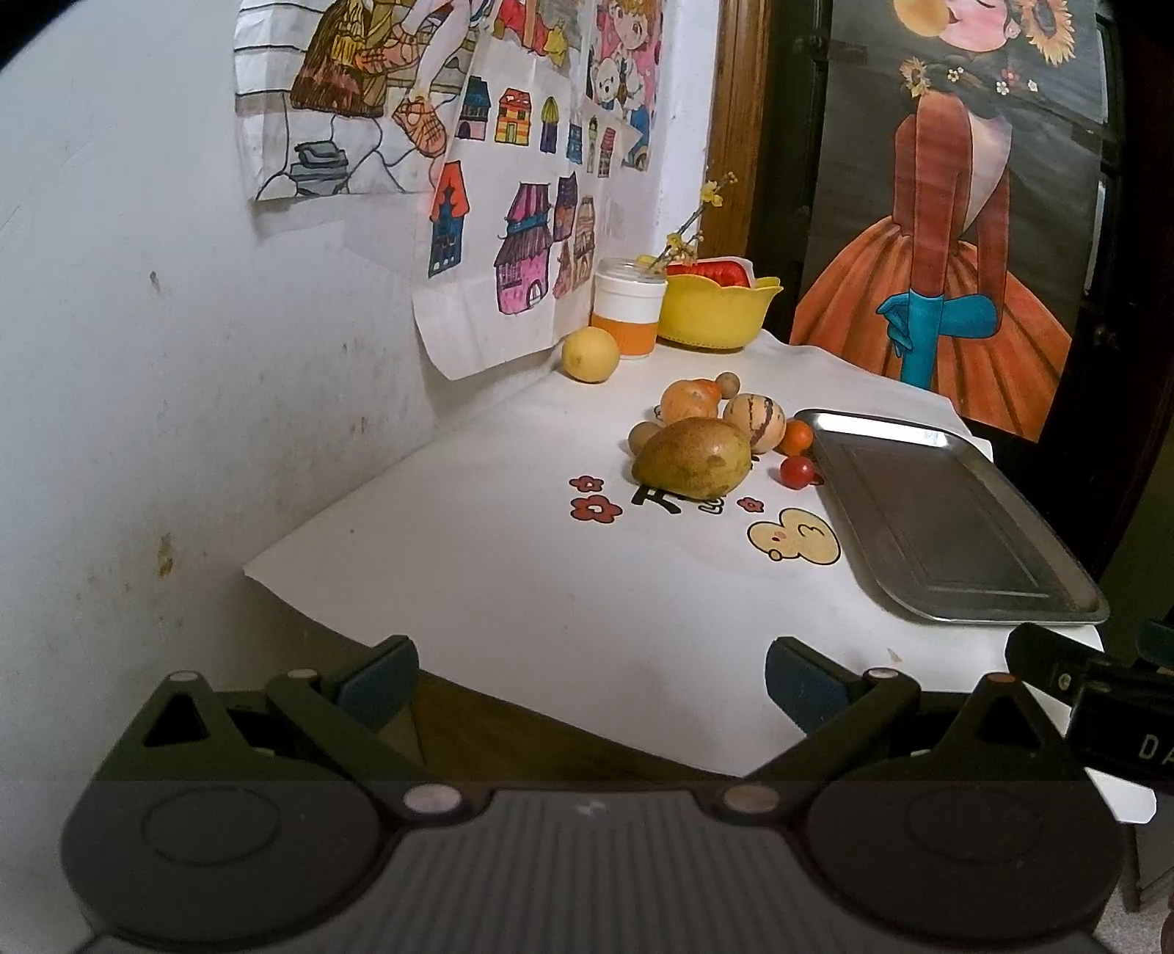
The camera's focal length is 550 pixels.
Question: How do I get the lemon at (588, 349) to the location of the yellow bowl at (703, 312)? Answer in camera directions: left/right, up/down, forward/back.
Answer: Right 5.6 inches / up 3.5 inches / forward 5.1 inches.

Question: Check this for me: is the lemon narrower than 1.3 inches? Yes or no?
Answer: No.

